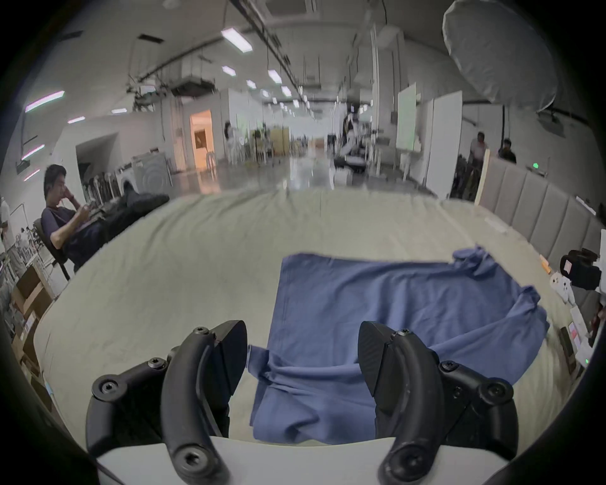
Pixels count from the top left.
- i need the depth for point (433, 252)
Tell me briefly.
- By my estimate, point (433, 252) is 40.2 centimeters from the camera.
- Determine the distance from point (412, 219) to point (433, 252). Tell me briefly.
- distance from point (412, 219) to point (433, 252) is roughly 20.5 centimeters
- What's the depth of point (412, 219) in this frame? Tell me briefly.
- The depth of point (412, 219) is 57.0 centimeters.
